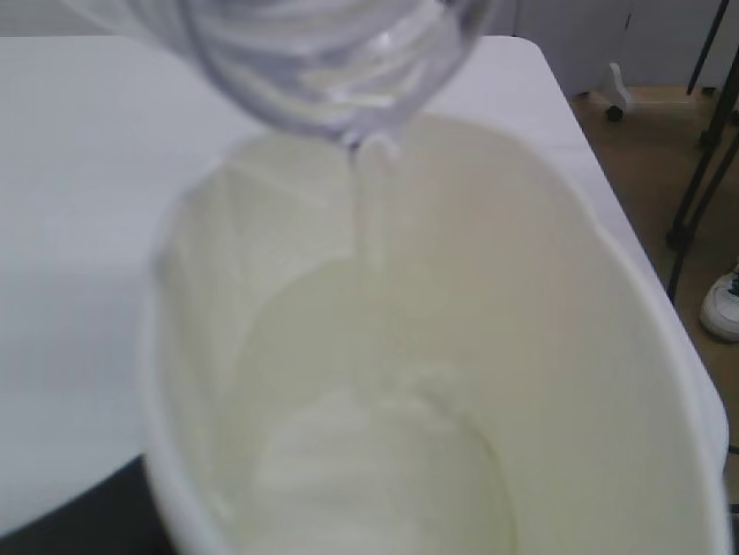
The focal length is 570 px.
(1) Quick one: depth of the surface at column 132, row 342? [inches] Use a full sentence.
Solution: The z-distance from the camera to the surface at column 132, row 342 is 9.7 inches.
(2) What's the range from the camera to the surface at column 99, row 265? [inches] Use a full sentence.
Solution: The picture puts the surface at column 99, row 265 at a depth of 11.1 inches.
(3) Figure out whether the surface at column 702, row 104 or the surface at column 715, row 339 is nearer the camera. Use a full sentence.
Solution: The nearer to the camera, of the surface at column 715, row 339 and the surface at column 702, row 104, is the surface at column 715, row 339.
